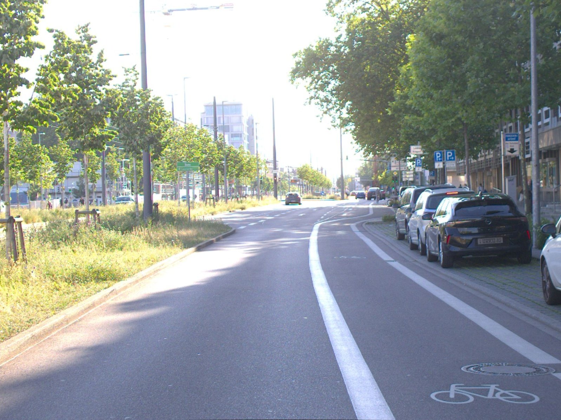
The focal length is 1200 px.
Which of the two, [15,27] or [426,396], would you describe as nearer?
[426,396]

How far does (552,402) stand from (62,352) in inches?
202

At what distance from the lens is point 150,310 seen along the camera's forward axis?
16.2 metres

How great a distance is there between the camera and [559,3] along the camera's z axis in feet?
73.9

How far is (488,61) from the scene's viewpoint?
3046 centimetres

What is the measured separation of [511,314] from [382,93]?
61.6 m

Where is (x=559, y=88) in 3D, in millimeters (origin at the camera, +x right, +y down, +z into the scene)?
(6994, -3035, 30090)

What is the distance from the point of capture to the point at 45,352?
12.0 metres

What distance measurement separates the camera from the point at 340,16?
76306 millimetres

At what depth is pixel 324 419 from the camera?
8.34m

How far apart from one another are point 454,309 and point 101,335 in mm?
5129

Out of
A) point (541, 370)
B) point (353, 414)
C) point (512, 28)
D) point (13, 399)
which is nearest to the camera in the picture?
point (353, 414)

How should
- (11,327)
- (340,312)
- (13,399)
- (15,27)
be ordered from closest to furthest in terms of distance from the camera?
(13,399) → (11,327) → (340,312) → (15,27)

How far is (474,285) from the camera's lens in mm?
19851

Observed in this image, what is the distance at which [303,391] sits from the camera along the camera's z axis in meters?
9.52

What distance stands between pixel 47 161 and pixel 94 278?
2406 inches

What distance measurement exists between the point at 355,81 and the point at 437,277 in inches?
2079

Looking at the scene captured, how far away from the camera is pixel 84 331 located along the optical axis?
1367 centimetres

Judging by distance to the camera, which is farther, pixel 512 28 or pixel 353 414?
pixel 512 28

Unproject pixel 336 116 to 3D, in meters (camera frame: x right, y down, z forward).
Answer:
(3.72, -6.21, 79.70)

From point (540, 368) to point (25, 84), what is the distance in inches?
517

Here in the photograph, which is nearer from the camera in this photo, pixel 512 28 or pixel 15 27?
pixel 15 27

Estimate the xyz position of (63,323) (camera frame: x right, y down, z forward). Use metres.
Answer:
(-2.44, 1.27, 13.54)
